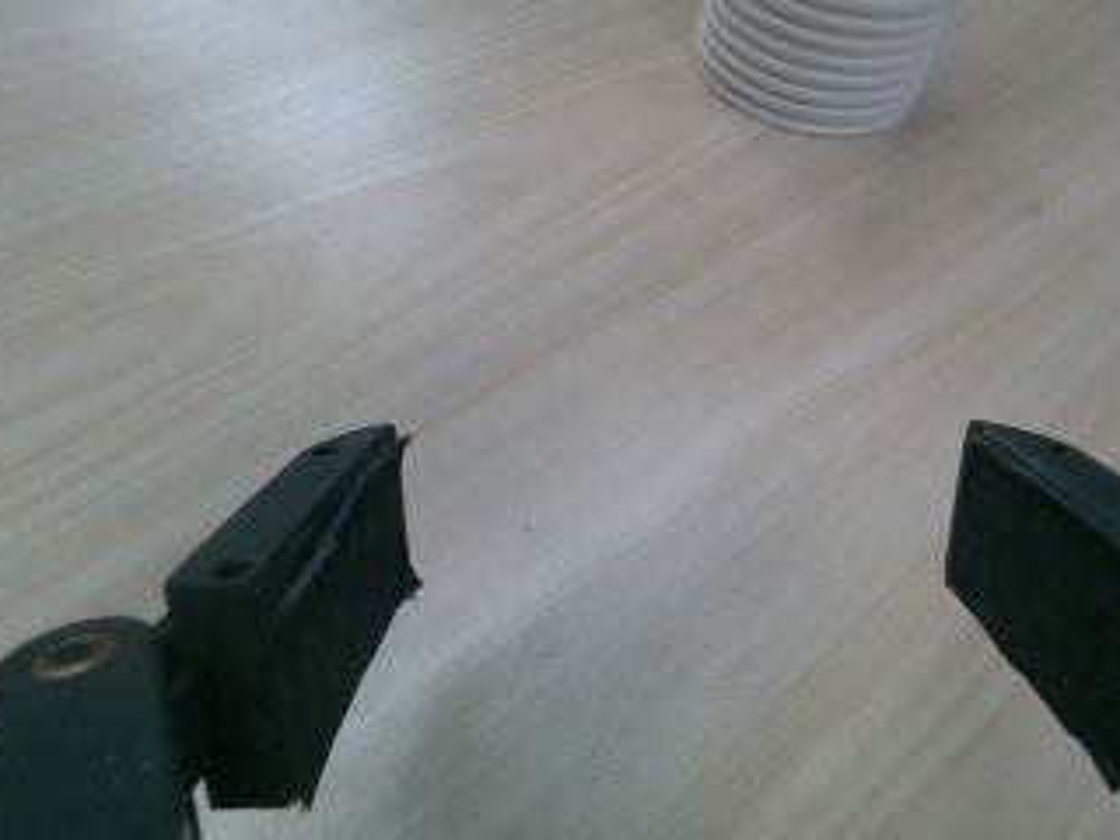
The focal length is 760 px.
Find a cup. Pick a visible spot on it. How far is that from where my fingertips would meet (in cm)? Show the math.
Where the fingertips would meet: at (670, 470), depth ≈ 11.4 cm
Cup: at (813, 61), depth ≈ 21.0 cm
Forward = object depth - fingertip depth = 21.0 - 11.4 = 9.6 cm
Right of the fingertips ≈ 4.8 cm
Down from the fingertips ≈ -10.7 cm
Straight-line distance = sqrt(forward^2 + right^2 + down^2) = sqrt(9.6^2 + 4.8^2 + (-10.7)^2) = 15.2 cm
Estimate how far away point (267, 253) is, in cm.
18.2
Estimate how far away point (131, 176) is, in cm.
19.2
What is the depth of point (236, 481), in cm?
14.9
